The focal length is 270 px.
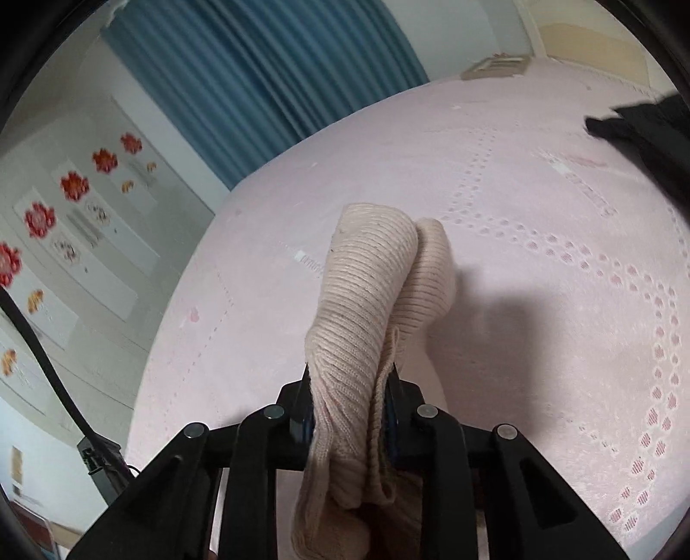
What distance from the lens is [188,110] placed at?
1.44 meters

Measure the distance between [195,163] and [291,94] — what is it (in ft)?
3.49

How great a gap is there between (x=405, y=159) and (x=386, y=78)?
4.829 feet

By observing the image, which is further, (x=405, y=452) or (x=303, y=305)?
(x=303, y=305)

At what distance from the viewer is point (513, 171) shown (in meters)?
0.40

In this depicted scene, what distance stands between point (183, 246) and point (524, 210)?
219.5cm

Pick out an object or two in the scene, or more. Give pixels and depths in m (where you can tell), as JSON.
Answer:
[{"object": "pale pink ribbed knit garment", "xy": [371, 302]}, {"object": "pink bed", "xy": [539, 302], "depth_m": 0.254}]

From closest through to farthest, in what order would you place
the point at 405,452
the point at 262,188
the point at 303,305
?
the point at 405,452
the point at 303,305
the point at 262,188

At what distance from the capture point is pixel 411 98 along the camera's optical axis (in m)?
0.98

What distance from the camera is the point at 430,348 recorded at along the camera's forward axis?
294mm

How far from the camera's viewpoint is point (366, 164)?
684mm

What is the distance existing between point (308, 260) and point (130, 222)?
174.6 centimetres

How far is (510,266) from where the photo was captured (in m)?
0.30

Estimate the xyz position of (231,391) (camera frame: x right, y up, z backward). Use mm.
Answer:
(-208, -171, -409)

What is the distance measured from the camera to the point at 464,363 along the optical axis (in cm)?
26.3

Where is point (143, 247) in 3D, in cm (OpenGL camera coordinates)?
(-145.7, 31.9, -143.4)

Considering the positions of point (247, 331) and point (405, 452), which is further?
point (247, 331)

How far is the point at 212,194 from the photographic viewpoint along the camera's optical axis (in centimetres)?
211.9
